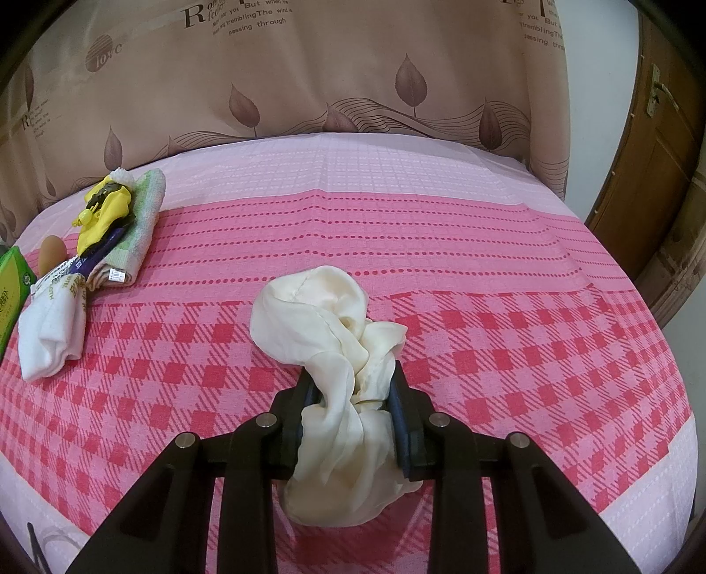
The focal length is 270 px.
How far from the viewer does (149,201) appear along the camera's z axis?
172 millimetres

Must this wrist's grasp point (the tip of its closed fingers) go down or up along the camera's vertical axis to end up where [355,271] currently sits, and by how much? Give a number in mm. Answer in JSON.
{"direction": "up", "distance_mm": 54}

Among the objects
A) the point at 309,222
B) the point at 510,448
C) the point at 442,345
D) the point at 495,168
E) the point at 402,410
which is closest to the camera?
the point at 510,448

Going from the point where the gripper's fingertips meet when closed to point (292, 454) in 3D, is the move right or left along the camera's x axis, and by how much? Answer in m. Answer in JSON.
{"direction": "left", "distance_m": 0.018}

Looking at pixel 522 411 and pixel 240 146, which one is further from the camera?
pixel 240 146

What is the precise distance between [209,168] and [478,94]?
43.0 cm

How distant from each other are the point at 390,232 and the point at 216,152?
1.042ft

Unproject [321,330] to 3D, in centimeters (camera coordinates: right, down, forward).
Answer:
(-1.1, 1.1, 10.0)

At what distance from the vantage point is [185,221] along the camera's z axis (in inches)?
8.30

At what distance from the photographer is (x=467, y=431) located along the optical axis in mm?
73

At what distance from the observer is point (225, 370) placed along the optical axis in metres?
0.12

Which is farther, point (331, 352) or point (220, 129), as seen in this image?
point (220, 129)

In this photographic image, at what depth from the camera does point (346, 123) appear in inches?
14.15

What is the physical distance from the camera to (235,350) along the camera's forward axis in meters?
0.13

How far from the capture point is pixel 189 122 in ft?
1.03

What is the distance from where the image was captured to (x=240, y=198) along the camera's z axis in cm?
23.3

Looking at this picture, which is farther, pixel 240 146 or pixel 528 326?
pixel 240 146

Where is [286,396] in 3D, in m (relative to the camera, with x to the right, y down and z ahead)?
(-0.023, 0.035, 0.090)

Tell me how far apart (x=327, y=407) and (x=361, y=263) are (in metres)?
0.11

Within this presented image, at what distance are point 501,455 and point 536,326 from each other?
0.364ft

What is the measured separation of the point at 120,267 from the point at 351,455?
7.35 inches

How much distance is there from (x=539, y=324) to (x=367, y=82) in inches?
15.53

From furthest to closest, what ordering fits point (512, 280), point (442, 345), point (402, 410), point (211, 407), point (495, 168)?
point (495, 168)
point (512, 280)
point (442, 345)
point (211, 407)
point (402, 410)

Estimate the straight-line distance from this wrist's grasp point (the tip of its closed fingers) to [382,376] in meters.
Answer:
0.03

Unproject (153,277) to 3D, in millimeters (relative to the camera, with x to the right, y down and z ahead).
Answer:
(-147, -16, 162)

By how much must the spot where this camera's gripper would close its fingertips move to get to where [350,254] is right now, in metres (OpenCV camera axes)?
(-0.002, -0.066, 0.052)

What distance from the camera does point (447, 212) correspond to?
0.23 metres
